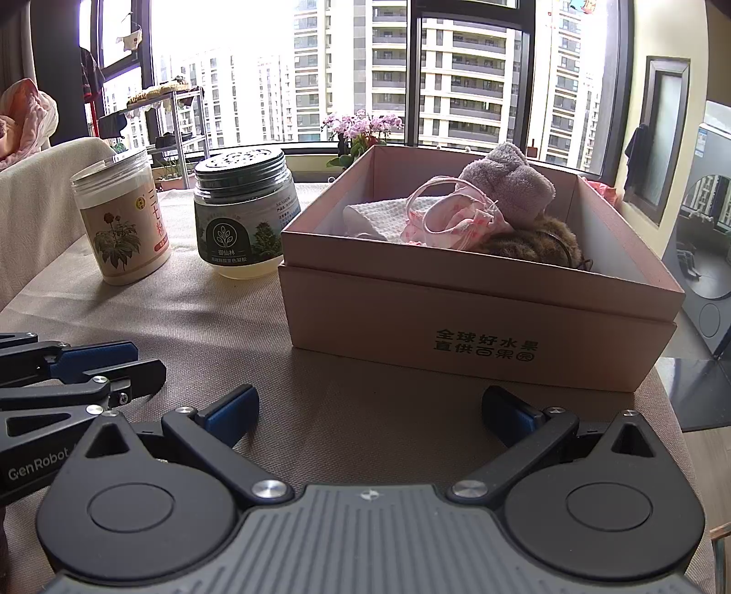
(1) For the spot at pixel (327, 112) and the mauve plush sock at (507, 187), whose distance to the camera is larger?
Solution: spot at pixel (327, 112)
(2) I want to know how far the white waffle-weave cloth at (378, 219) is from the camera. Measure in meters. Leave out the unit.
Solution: 0.191
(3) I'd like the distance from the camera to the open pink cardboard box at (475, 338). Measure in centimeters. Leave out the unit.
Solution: 14.5
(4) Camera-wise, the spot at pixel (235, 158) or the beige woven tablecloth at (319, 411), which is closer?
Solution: beige woven tablecloth at (319, 411)
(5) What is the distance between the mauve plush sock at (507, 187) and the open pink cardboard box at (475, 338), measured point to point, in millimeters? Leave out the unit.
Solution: 95
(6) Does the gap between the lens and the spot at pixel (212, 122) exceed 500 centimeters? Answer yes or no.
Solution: No
